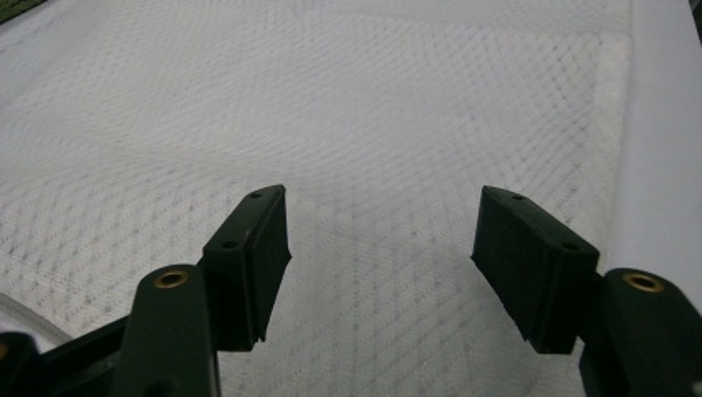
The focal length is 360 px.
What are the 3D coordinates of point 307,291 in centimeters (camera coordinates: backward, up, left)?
(-11.5, -3.0, 1.4)

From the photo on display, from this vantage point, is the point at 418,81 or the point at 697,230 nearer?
the point at 697,230

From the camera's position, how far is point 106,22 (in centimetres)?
25.3

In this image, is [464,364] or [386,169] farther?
[386,169]

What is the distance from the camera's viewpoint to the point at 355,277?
0.12 metres

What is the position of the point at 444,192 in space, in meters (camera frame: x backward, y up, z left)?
(-0.142, 0.002, -0.037)

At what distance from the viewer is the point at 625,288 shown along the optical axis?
60 millimetres

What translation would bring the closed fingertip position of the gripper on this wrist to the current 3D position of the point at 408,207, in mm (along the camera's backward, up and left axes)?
(-26, 3, -13)

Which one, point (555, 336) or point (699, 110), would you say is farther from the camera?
point (699, 110)

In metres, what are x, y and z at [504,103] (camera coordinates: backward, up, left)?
(-0.168, 0.044, -0.072)

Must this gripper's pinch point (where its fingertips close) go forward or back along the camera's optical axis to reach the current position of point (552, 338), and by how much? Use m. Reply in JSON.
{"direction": "back", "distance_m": 0.042}

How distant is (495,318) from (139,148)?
0.17 metres

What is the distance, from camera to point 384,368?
0.11m

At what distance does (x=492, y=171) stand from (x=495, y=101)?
0.04 metres

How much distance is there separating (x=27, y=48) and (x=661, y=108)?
1.212ft

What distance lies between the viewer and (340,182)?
14.8 centimetres

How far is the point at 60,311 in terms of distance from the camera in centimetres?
12.3

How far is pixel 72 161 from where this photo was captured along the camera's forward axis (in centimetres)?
16.9

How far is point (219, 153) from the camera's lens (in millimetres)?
166

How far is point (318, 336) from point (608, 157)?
132mm

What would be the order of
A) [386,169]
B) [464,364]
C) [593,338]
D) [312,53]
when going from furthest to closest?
1. [312,53]
2. [386,169]
3. [464,364]
4. [593,338]

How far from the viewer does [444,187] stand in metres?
0.14

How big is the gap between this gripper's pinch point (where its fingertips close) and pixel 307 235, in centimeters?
3.2

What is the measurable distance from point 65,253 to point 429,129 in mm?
154

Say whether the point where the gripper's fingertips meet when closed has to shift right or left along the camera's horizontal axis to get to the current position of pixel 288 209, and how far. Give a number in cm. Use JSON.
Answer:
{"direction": "left", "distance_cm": 3.3}

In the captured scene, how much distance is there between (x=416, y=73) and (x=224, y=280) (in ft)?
0.51

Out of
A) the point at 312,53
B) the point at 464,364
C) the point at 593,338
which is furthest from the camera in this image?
the point at 312,53
